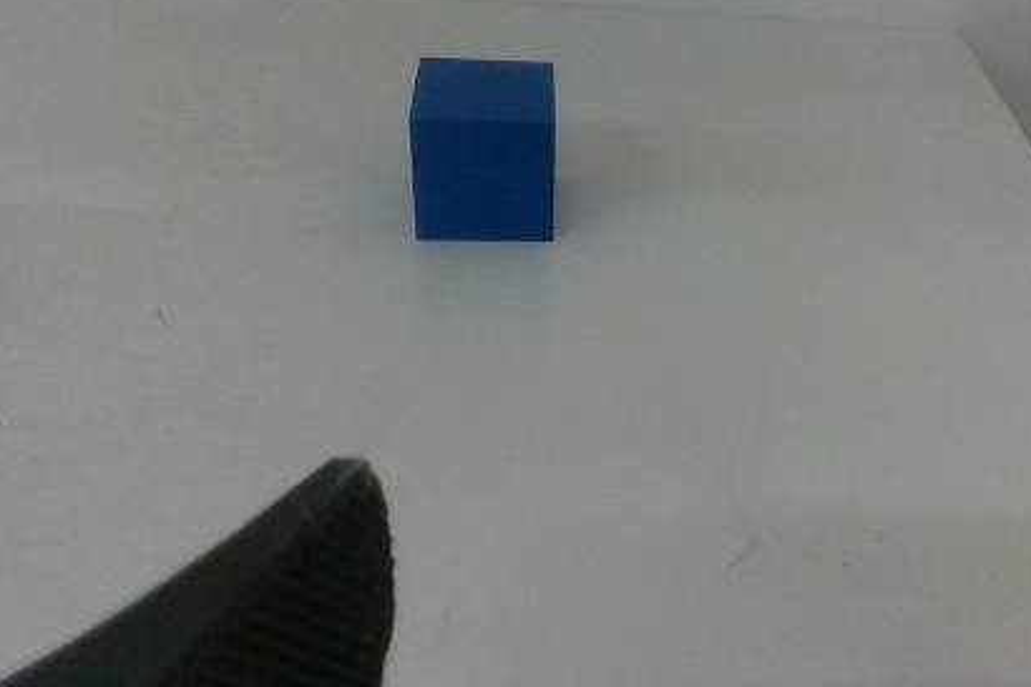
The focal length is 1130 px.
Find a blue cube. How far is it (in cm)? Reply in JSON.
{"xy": [484, 117], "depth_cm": 40.8}
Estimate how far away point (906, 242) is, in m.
0.46
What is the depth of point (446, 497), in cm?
31.5
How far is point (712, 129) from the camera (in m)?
0.53
